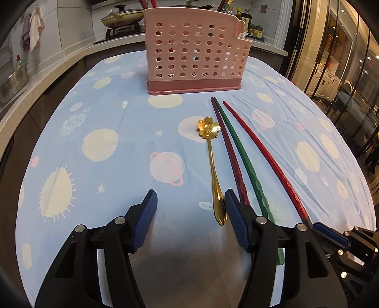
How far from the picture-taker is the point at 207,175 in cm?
13.9

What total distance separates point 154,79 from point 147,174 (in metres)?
0.16

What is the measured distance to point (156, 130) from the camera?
0.561 feet

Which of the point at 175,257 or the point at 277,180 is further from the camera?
the point at 277,180

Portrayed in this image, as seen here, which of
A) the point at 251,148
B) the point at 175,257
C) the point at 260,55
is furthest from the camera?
the point at 260,55

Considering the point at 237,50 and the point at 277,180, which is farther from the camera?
the point at 237,50

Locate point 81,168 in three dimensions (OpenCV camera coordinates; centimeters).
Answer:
(-12.2, 1.6, 13.0)

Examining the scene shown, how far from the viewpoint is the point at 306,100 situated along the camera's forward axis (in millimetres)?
301

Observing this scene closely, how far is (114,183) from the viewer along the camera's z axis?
125mm

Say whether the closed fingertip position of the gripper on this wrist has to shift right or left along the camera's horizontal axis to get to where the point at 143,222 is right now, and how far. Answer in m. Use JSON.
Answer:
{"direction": "left", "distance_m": 0.029}

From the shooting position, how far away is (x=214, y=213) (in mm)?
116

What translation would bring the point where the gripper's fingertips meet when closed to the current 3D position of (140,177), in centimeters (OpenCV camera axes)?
(-4.7, -1.3, 0.2)

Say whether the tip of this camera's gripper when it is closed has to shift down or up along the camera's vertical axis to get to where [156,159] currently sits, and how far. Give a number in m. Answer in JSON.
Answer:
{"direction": "up", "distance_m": 0.029}

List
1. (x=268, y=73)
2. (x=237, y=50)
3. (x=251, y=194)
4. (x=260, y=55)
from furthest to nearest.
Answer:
(x=260, y=55), (x=268, y=73), (x=237, y=50), (x=251, y=194)

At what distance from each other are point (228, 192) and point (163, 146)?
0.09 m

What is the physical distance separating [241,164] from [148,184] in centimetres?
9.7

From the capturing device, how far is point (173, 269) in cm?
8.5

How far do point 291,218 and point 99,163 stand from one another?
8.27 inches

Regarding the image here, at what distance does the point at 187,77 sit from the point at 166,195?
18.6 centimetres

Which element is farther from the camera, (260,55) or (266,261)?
(260,55)

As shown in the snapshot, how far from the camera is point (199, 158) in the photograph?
151mm

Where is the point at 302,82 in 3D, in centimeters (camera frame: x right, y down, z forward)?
(175.4, -111.5, 155.0)

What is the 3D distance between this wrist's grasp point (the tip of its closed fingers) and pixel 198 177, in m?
0.02

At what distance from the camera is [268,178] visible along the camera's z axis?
0.460ft

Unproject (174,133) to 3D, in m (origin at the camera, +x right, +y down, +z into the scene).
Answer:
(-0.018, -0.024, 0.170)

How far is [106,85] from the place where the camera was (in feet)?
0.81

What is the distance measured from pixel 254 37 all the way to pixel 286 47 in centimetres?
28.2
